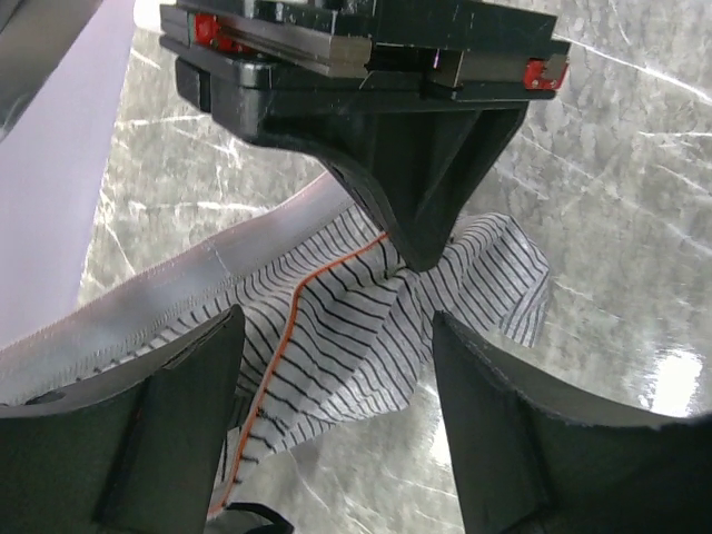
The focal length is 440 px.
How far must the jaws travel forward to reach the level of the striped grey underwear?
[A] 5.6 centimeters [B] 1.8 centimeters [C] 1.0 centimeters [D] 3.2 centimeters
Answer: D
